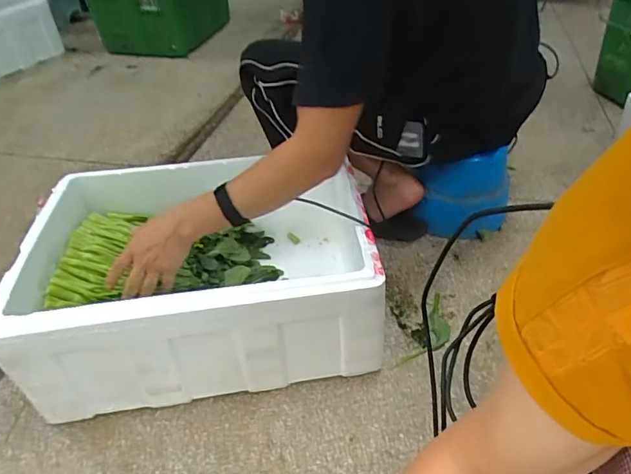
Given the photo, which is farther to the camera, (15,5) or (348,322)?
(15,5)

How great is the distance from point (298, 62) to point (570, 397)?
79.8 cm

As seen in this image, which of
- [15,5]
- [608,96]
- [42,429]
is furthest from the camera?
[15,5]

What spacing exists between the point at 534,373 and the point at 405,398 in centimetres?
63.6

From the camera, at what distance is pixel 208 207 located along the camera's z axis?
0.789m

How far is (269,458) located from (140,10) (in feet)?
7.740

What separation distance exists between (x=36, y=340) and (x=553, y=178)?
1.176 meters

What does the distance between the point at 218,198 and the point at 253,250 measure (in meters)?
0.314

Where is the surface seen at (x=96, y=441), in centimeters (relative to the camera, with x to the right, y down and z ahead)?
(-35.5, 33.3, 81.6)

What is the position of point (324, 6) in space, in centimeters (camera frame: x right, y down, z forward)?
(1.3, -30.9, 65.1)

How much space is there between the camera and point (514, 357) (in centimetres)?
23.3

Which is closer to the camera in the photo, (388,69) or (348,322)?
(348,322)

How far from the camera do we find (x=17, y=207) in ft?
4.538

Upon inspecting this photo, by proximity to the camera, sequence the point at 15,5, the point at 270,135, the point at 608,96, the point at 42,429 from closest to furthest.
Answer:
the point at 42,429, the point at 270,135, the point at 608,96, the point at 15,5

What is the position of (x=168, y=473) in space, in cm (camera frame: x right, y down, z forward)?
(-22.5, 36.3, 76.2)

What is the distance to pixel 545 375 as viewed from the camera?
0.712 ft

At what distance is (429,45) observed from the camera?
0.835 m

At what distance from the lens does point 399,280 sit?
1043mm

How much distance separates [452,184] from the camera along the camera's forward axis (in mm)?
1061

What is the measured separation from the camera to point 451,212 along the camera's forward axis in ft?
3.592

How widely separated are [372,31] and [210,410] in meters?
0.681

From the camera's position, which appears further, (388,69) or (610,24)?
(610,24)

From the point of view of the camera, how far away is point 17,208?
1381 mm
